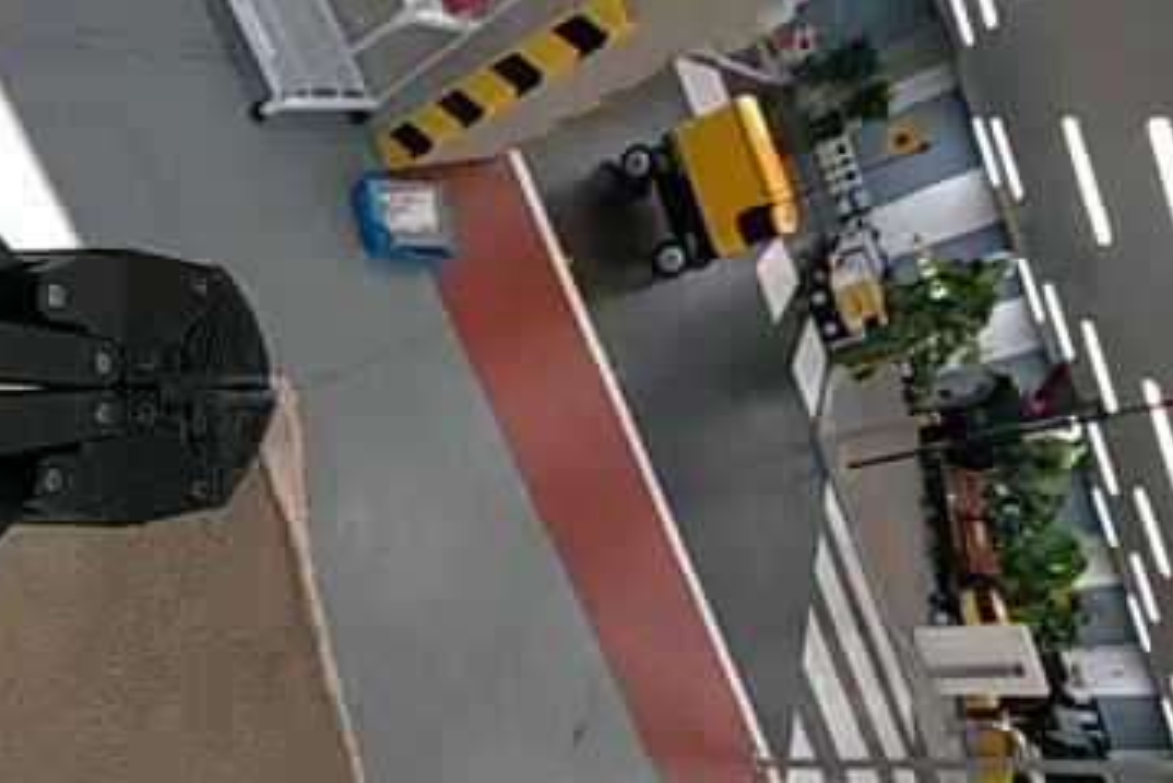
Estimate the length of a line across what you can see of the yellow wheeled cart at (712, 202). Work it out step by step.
Real span ≈ 72.0 cm
Edge pixels: (682, 123), (733, 254)
Span in the image = sqrt((733 - 682)^2 + (254 - 123)^2) = 141 px
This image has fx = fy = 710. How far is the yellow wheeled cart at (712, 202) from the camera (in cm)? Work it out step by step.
Distance = focal length * real span / span in the image = 710 * 72.0 / 141 = 362.6 cm
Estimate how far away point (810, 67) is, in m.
12.333
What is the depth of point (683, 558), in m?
3.102
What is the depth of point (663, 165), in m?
3.759
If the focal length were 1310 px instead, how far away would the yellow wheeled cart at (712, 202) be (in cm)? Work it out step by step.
Distance = focal length * real span / span in the image = 1310 * 72.0 / 141 = 668.9 cm
